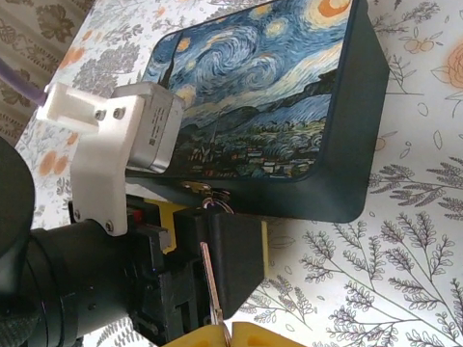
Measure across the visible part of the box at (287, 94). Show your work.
Actual span ≈ 18.1 cm
Endpoints: (146, 71), (381, 110)
Apparent span = √((381 − 146)² + (110 − 71)²) = 238 px
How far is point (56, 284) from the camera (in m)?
0.161
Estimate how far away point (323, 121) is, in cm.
18.7
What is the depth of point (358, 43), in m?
0.206
